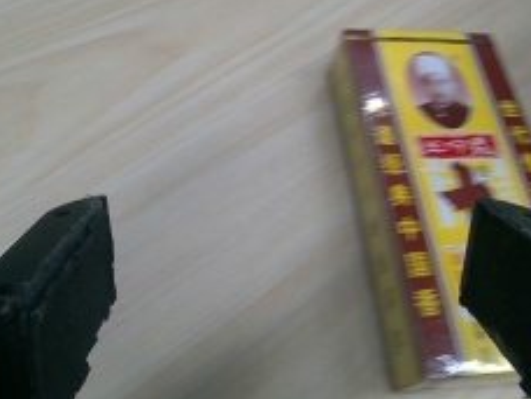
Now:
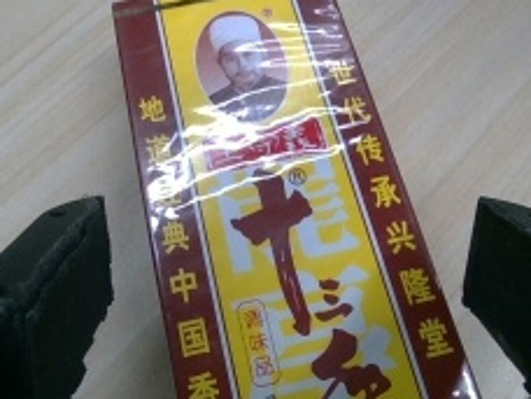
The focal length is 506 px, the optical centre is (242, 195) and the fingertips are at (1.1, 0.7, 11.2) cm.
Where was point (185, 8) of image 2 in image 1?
[396, 43]
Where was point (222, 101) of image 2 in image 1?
[426, 111]
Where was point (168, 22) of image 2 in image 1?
[385, 50]
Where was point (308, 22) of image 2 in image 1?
[485, 70]
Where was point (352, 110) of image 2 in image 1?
[518, 134]
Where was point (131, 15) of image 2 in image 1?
[355, 40]
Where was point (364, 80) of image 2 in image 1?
[525, 116]
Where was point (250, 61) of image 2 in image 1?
[444, 88]
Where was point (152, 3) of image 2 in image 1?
[370, 35]
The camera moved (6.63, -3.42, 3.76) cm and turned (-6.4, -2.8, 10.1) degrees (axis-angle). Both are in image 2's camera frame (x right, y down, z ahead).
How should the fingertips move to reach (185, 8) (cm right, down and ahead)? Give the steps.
In image 1: (396, 43)
Lens distortion: small
With the camera's turn undone = (396, 43) rotated by (6.4, 2.8, -10.1) degrees = (395, -53)
Shift in x = 395 − 185 = 210 px
Pixels from centre = 395 − 242 = 153 px
Depth = (focal length × move right − pixels from centre × move ahead) / shift = (506 × 6.63 − 153 × 3.76) / 210 = (3354.78 − 575.28) / 210 = 2779.5 / 210 = 13.2 cm
Right of the camera = (x − centre x) × depth / focal length = (185 − 242) × 13.2 / 506 = -1.5 cm
Down from the camera = (y − centre y) × depth / focal length = (8 − 195) × 13.2 / 506 = -4.9 cm
Offset = (right, down, depth) − fingertips = (-1.5, -4.9, 13.2) − (1.1, 0.7, 11.2) = (-2.6, -5.6, 2.0) cm
Between the fingers? no
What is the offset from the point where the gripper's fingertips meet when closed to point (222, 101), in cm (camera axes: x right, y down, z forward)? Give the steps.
In image 1: (426, 111)
Lens distortion: small
With the camera's turn undone = (426, 111) rotated by (6.4, 2.8, -10.1) degrees = (437, 15)
Shift in x = 437 − 222 = 215 px
Pixels from centre = 437 − 242 = 195 px
Depth = (focal length × move right − pixels from centre × move ahead) / shift = (506 × 6.63 − 195 × 3.76) / 215 = (3354.78 − 733.2) / 215 = 2621.58 / 215 = 12.2 cm
Right of the camera = (x − centre x) × depth / focal length = (222 − 242) × 12.2 / 506 = -0.5 cm
Down from the camera = (y − centre y) × depth / focal length = (101 − 195) × 12.2 / 506 = -2.3 cm
Offset = (right, down, depth) − fingertips = (-0.5, -2.3, 12.2) − (1.1, 0.7, 11.2) = (-1.6, -3.0, 1.0) cm
Between the fingers? no
